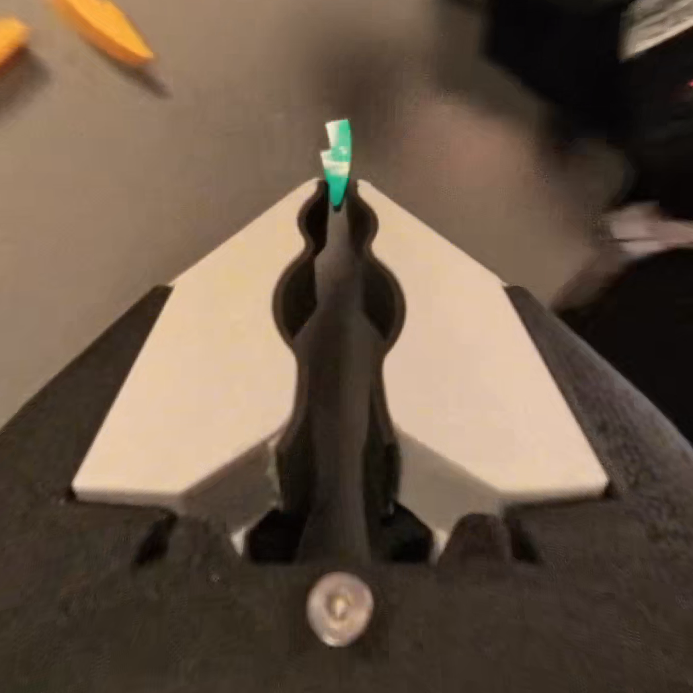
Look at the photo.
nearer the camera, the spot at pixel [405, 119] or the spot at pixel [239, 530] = the spot at pixel [239, 530]
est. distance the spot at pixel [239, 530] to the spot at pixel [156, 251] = 86 mm
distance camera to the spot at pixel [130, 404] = 77 mm
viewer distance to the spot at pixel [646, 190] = 353 mm
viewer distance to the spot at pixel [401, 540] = 198 mm
